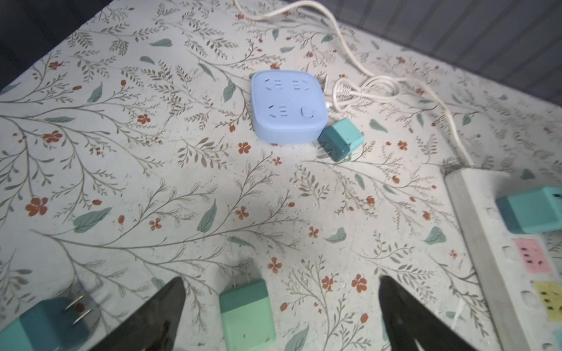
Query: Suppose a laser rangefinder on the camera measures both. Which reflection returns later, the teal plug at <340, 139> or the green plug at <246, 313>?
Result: the teal plug
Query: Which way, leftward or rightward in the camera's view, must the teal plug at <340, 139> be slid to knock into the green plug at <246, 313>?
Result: leftward
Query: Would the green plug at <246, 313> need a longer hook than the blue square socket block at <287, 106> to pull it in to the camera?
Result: no
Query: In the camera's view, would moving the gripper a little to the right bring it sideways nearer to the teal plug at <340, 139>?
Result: yes
